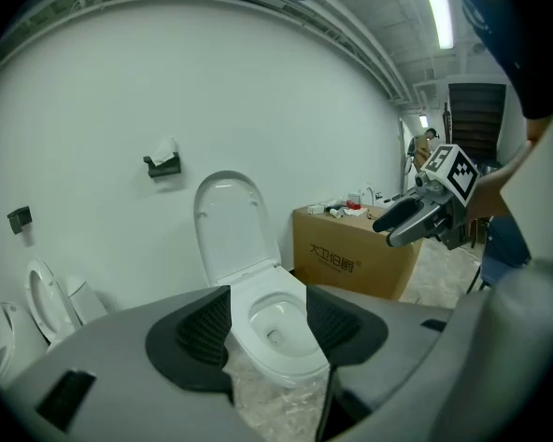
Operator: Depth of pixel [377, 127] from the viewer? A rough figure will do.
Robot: 1755 millimeters
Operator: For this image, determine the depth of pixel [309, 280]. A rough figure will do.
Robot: 1128 millimeters
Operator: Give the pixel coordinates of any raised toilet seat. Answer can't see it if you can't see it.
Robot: [231, 225]
